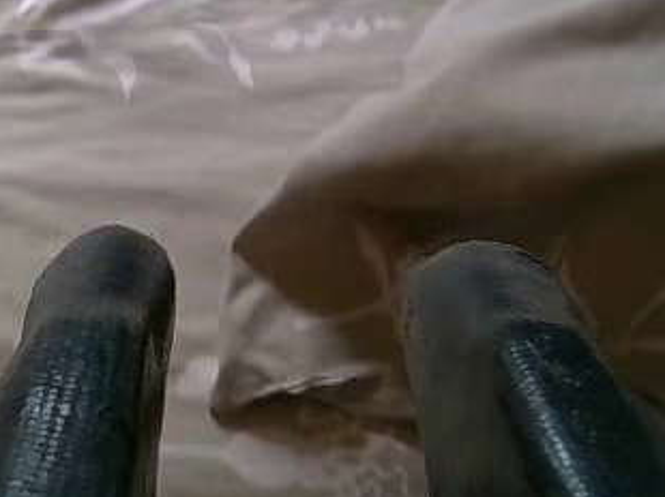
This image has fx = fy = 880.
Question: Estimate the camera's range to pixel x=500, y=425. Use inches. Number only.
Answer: 2.8

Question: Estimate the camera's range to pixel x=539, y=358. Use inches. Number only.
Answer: 2.8

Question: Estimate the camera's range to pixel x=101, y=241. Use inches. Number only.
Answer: 3.6

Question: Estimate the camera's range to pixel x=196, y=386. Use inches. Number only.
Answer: 11.6

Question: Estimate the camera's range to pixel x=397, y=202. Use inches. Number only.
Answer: 10.4

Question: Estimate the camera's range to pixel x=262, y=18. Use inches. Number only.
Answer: 15.2

